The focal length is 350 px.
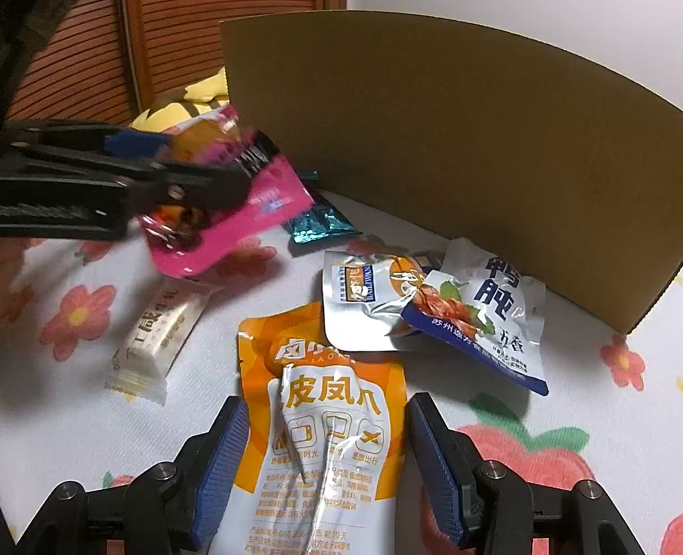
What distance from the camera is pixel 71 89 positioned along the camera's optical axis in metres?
0.52

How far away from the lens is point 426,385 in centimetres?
12.9

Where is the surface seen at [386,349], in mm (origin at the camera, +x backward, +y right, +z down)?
(-126, 17, 27)

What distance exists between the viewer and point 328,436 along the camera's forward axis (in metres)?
0.10

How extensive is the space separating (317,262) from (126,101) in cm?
84.1

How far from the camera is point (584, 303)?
0.514 feet

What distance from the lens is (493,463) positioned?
0.07m

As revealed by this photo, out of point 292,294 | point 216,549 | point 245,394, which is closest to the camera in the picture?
point 216,549

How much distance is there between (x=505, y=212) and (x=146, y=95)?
0.86 m

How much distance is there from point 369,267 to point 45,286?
20.8 centimetres

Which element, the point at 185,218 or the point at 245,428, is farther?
the point at 185,218

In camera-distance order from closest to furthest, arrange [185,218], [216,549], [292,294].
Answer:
[216,549] → [185,218] → [292,294]

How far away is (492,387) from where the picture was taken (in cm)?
12.8

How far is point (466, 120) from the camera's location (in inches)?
5.70

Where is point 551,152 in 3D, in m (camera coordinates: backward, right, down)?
(-0.127, 0.093, -0.058)

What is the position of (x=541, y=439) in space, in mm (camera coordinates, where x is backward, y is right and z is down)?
(-110, 81, 61)

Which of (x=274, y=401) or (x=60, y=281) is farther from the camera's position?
(x=60, y=281)

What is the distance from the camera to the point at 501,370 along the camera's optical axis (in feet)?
0.37

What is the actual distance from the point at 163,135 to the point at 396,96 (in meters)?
0.13

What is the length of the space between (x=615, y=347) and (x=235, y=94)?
294 millimetres

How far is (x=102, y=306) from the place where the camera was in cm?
15.6

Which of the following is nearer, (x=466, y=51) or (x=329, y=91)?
(x=466, y=51)

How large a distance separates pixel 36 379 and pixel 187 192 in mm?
126
